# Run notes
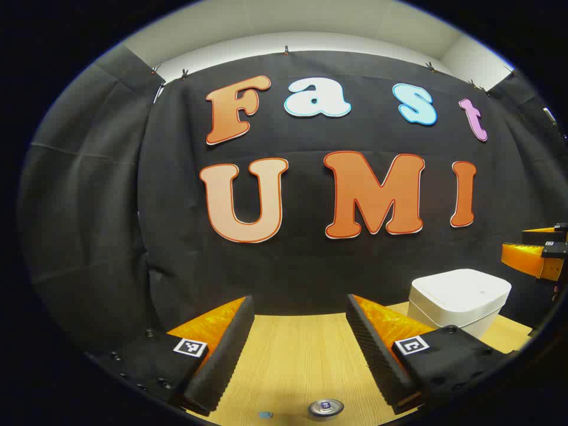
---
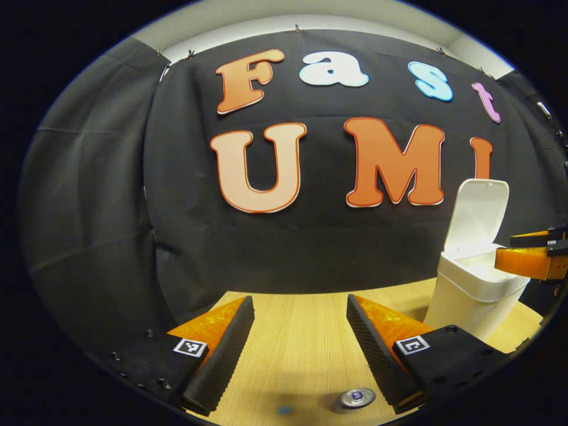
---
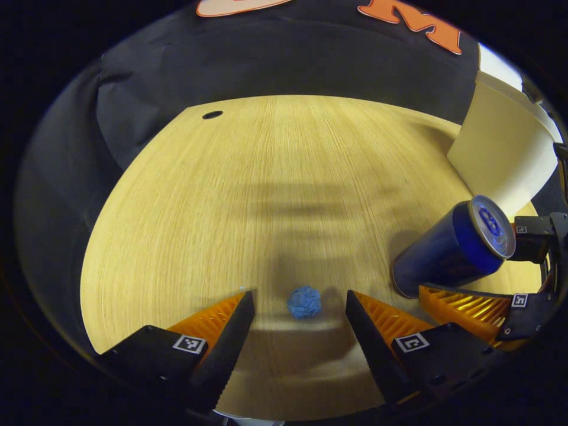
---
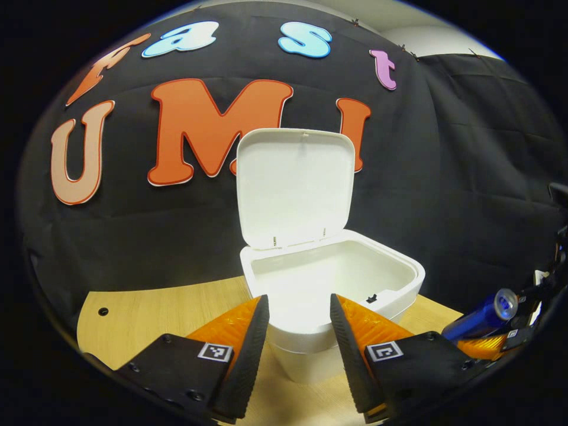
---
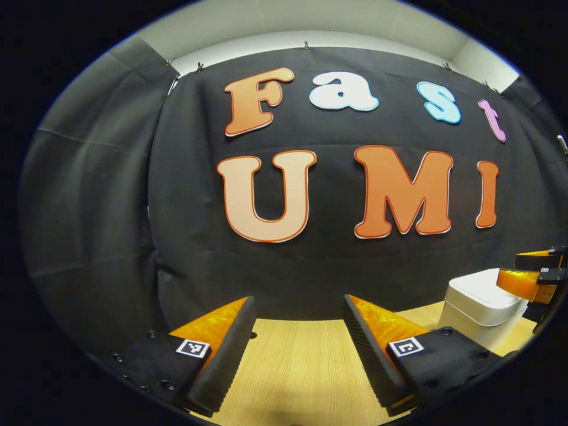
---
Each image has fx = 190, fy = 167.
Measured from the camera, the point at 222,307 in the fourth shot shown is 48.5 cm away.
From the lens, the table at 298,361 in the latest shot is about 38.2 cm away.
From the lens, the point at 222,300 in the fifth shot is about 59.9 cm away.
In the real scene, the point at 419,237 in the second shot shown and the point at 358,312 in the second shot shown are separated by 56.1 cm, point to point.
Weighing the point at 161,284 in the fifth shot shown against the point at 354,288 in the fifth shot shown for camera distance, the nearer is the point at 161,284 in the fifth shot shown.
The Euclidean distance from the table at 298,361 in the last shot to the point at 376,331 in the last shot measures 50.9 cm.
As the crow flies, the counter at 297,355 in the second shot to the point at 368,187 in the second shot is 52.8 cm.
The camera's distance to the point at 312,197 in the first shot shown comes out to 56.2 cm.
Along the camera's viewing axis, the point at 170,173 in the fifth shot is 47.1 cm out.
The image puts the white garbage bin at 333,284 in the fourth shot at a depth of 35.5 cm.
